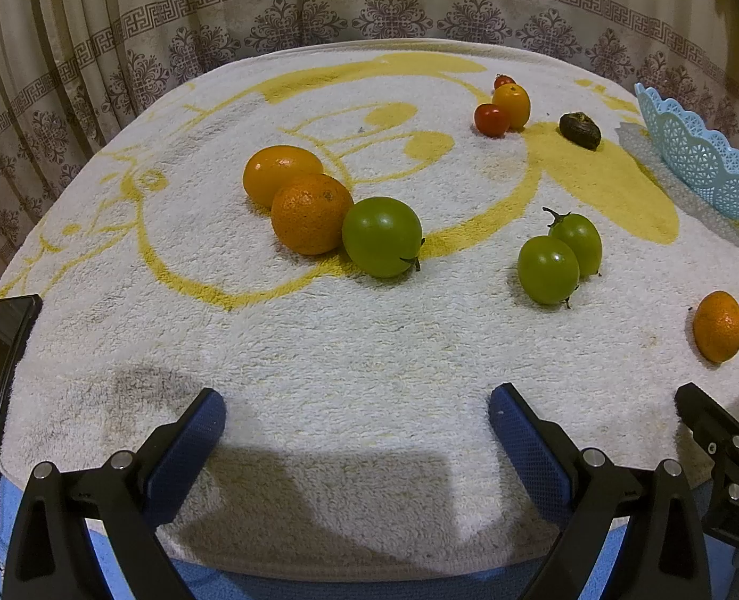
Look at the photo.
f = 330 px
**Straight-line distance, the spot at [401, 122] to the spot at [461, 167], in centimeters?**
About 7.7 cm.

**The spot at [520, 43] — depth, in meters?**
About 0.432 m.

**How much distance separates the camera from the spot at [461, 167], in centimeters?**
About 19.3 cm.

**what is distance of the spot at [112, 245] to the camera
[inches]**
About 6.4 in.

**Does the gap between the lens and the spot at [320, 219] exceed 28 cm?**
Nope.

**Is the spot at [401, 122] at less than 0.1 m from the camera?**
Nope.

